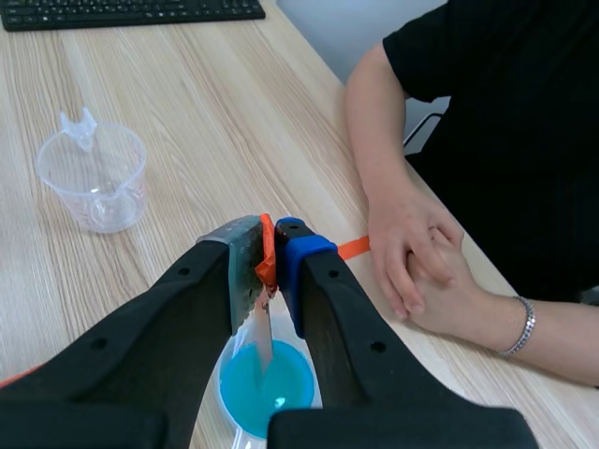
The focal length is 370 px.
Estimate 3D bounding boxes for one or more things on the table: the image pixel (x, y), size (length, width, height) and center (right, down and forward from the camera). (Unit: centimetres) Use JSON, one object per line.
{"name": "clear plastic cup", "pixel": [95, 169], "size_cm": [9.9, 9.2, 8.6], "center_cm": [-20.3, -4.6, 38.5]}

